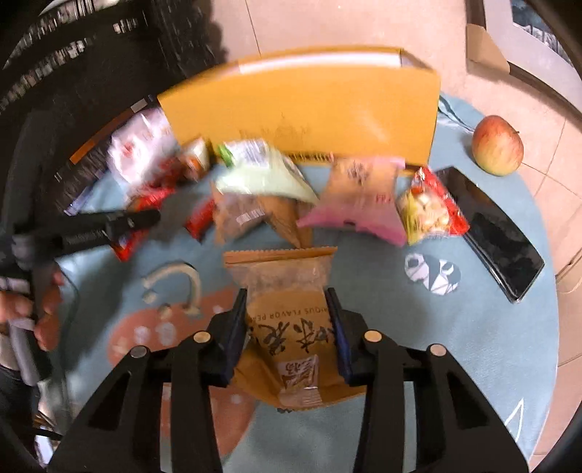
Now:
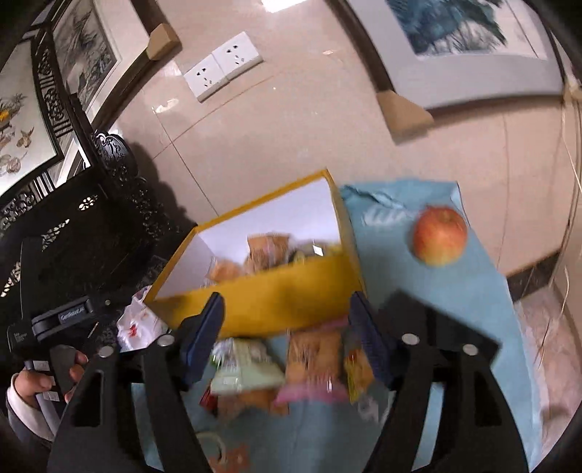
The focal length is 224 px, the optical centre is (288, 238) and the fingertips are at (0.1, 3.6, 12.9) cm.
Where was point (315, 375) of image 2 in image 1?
[368, 196]
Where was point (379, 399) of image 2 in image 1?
[430, 262]
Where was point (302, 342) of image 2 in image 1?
[353, 162]
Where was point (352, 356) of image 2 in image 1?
[412, 192]
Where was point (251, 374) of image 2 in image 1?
[282, 177]
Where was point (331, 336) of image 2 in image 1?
[388, 168]
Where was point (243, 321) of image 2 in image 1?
[283, 126]
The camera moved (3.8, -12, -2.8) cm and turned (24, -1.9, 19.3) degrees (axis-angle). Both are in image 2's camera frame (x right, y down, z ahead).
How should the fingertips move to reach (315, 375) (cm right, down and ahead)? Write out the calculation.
Match in image 1: (368, 196)
Lens distortion: too large to triangulate
Estimated depth ≈ 19.1 cm
Right of the camera ≈ 2.7 cm
Down from the camera ≈ 13.6 cm
Offset = (right, down, depth) - fingertips = (2.7, 13.6, 19.1) - (0.1, 3.6, 12.9) = (2.6, 10.0, 6.2) cm
Would the fingertips close on that exact spot? no
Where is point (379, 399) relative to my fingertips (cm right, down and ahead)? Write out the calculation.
Match in image 1: (430, 262)
Lens distortion: too large to triangulate
Estimated depth ≈ 16.6 cm
Right of the camera ≈ 9.0 cm
Down from the camera ≈ 16.0 cm
Offset = (right, down, depth) - fingertips = (9.0, 16.0, 16.6) - (0.1, 3.6, 12.9) = (8.9, 12.4, 3.7) cm
Would the fingertips close on that exact spot? no
